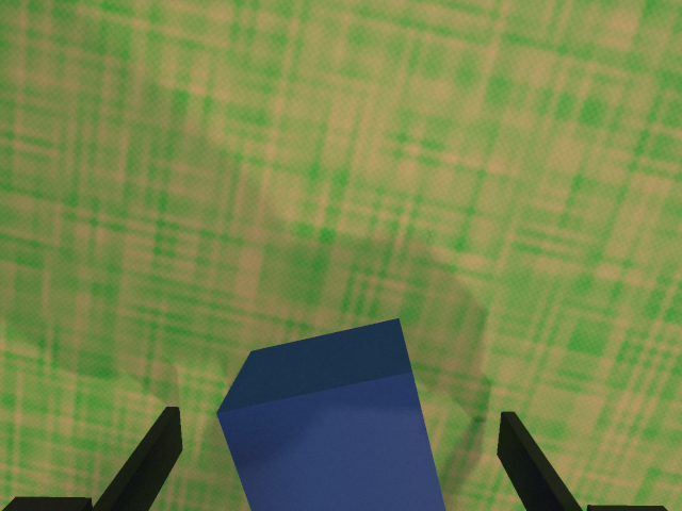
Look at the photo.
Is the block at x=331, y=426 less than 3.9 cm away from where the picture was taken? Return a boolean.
False

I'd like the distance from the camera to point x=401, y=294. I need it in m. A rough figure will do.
0.12 m.

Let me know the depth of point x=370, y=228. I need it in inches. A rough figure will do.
5 in.

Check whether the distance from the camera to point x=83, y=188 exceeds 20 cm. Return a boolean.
False

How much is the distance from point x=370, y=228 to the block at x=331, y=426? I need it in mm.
52 mm.

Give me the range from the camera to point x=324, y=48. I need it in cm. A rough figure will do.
11 cm.

